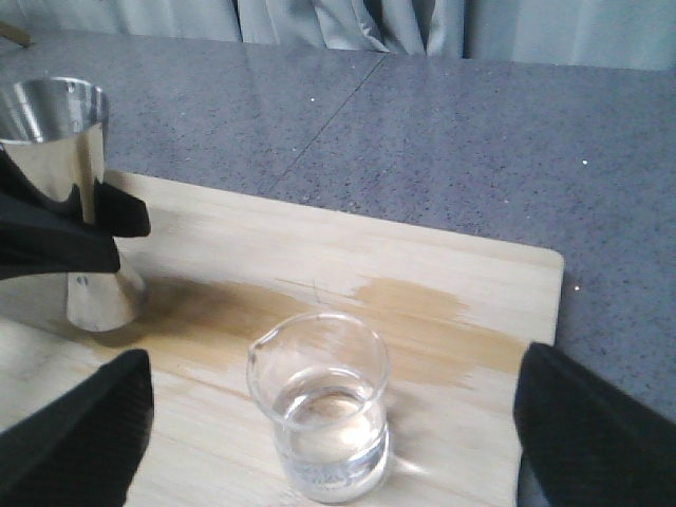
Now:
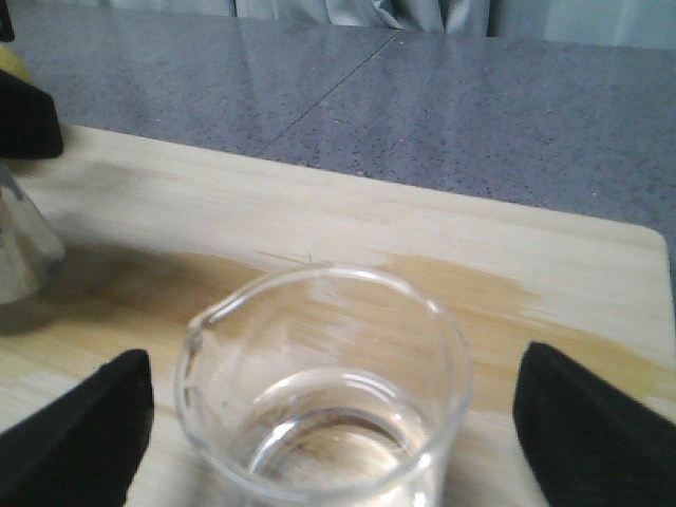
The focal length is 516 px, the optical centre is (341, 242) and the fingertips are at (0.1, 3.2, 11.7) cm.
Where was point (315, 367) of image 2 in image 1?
[315, 365]
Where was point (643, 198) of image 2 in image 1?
[566, 219]
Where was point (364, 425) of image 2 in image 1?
[346, 395]
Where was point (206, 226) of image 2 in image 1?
[239, 259]
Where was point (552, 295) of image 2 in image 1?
[477, 305]
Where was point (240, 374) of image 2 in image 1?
[275, 371]
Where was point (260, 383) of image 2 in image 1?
[286, 375]
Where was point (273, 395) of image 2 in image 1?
[293, 381]
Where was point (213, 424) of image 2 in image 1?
[264, 397]
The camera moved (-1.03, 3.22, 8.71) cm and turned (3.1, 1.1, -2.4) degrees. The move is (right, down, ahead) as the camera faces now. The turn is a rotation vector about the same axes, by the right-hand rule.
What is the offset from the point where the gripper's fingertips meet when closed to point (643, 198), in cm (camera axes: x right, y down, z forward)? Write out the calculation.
In image 1: (566, 219)
Lens distortion: small
With the camera's turn undone = (566, 219) rotated by (-3.1, -1.1, 2.4) degrees = (554, 256)
Shift in x = 554 - 643 = -89 px
Pixels from centre = 554 - 341 = 213 px
Depth = (focal length · move right - pixels from centre · move ahead) / shift = (516 · (-1.03) - 213 · 8.71) / (-89) = (-531.48 - 1855.23) / (-89) = -2386.71 / (-89) = 26.8 cm
Right of the camera = (x - centre x) · depth / focal length = (643 - 341) · 26.8 / 516 = 15.7 cm
Down from the camera = (y - centre y) · depth / focal length = (198 - 242) · 26.8 / 516 = -2.3 cm
From the fingertips = (right, down, depth) - fingertips = (15.7, -2.3, 26.8) - (0.1, 3.2, 11.7) = (15.6, -5.5, 15.1) cm
If I closed now, would that point be between the fingertips? no
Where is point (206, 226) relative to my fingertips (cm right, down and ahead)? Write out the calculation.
In image 1: (239, 259)
Lens distortion: small
With the camera's turn undone = (239, 259) rotated by (-3.1, -1.1, 2.4) degrees = (227, 283)
Shift in y = 283 - 226 = 57 px
Pixels from centre = 283 - 242 = 41 px
Depth = (focal length · move down - pixels from centre · move ahead) / shift = (516 · 3.22 - 41 · 8.71) / 57 = (1661.52 - 357.11) / 57 = 1304.41 / 57 = 22.9 cm
Right of the camera = (x - centre x) · depth / focal length = (206 - 341) · 22.9 / 516 = -6.0 cm
Down from the camera = (y - centre y) · depth / focal length = (226 - 242) · 22.9 / 516 = -0.7 cm
From the fingertips = (right, down, depth) - fingertips = (-6.0, -0.7, 22.9) - (0.1, 3.2, 11.7) = (-6.1, -3.9, 11.2) cm
If I closed now, would that point be between the fingertips? no
